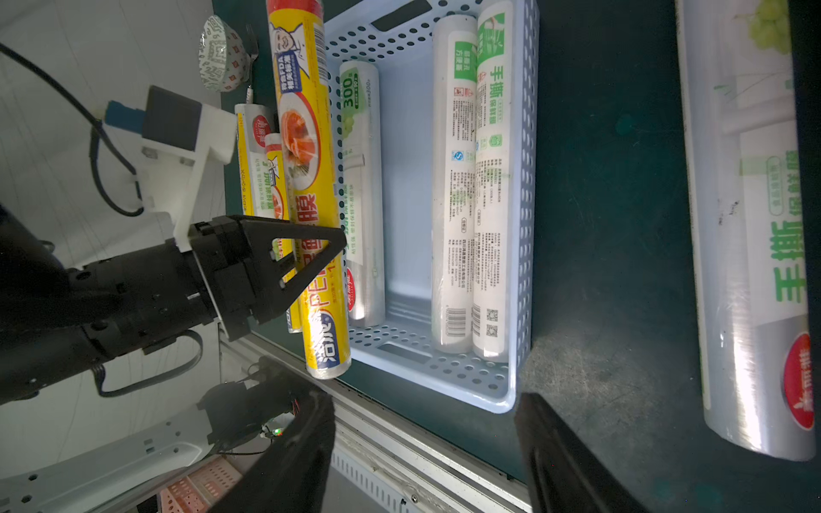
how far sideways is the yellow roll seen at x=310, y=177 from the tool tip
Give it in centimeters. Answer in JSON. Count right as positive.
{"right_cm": -8.7}
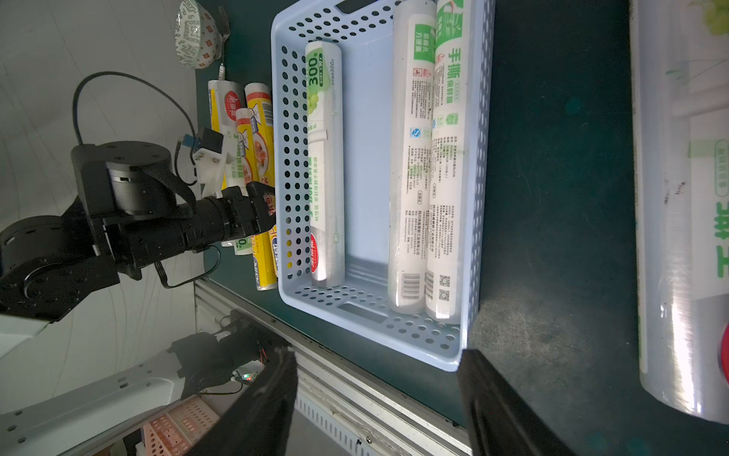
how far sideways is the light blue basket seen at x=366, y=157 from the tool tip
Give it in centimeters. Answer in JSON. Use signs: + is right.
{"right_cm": -1.3}
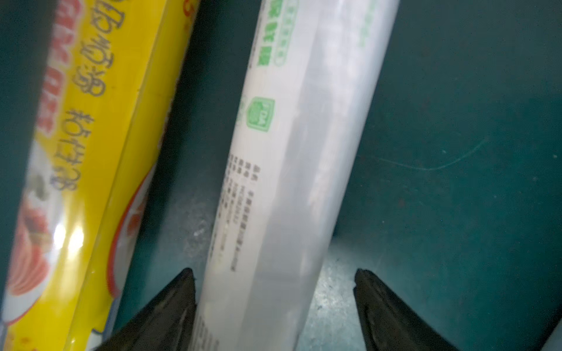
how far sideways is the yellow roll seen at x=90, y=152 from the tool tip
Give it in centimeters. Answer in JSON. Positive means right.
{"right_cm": -6.5}
